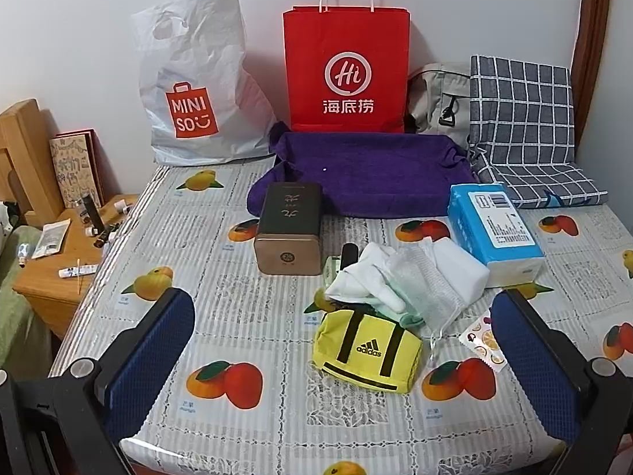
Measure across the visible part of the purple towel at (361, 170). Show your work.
Physical span ≈ 34.3 cm
Endpoints: (271, 169), (471, 173)
Apparent span = √((471 - 271)² + (173 - 169)²) = 200 px
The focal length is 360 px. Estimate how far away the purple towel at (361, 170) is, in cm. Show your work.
Distance = focal length · physical span / apparent span = 360 · 34.3 / 200 = 61.7 cm
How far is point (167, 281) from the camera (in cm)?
42.6
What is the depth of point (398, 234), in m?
0.51
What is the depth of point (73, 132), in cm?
76.5
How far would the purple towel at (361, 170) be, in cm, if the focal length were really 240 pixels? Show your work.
Distance = focal length · physical span / apparent span = 240 · 34.3 / 200 = 41.2 cm
